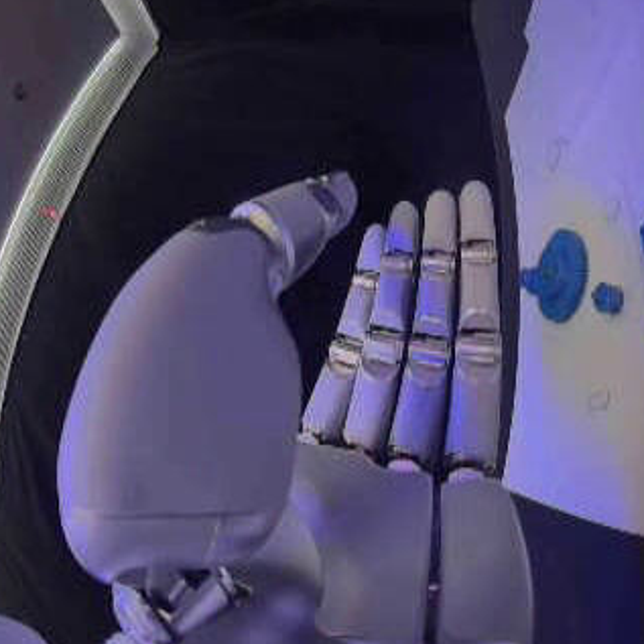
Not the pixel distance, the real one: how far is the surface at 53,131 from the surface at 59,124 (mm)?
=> It's about 53 millimeters.
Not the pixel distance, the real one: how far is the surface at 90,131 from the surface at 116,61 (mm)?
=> It's about 451 millimeters.
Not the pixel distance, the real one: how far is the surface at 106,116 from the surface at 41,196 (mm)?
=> It's about 562 millimeters.
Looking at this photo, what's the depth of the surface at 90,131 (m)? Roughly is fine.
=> The camera is 1.09 meters from the surface at 90,131.
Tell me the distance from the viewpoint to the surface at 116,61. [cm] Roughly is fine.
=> That's 112 centimeters.
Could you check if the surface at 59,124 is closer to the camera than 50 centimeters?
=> No
